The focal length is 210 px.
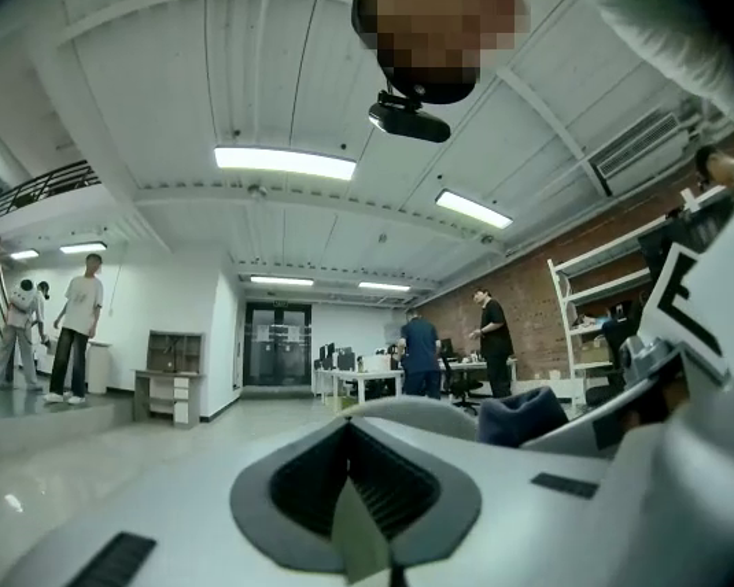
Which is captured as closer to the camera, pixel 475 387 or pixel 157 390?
pixel 157 390

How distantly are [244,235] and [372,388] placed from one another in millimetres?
3080

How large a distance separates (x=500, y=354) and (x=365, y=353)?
3.434m

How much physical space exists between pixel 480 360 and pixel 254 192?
4.307 m

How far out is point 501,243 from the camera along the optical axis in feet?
11.901

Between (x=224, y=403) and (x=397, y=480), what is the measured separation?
13.394ft

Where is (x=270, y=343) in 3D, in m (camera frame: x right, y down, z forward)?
(-2.362, 1.218, 4.640)

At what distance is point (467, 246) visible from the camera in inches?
148.88

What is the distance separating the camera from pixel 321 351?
4.620 m

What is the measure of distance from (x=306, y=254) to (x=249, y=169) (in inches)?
77.11

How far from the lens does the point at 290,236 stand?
3.163 m

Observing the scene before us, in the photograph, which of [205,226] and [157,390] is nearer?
[157,390]

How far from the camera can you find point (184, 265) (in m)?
2.601

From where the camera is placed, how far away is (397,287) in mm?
4602

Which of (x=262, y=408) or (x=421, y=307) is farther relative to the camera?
(x=421, y=307)

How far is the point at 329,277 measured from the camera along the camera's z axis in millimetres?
4343

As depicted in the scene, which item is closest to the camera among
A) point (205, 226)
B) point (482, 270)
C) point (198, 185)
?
point (198, 185)

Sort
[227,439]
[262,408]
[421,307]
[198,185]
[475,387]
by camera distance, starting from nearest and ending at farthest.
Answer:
[227,439] < [198,185] < [475,387] < [262,408] < [421,307]

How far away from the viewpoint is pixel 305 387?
4.591 metres

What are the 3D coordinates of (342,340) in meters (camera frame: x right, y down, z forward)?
(-0.604, 1.172, 4.975)

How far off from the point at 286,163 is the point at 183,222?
7.118 ft

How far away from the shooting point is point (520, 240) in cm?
348.4

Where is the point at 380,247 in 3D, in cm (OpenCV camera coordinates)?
(25.4, -83.7, 375.4)
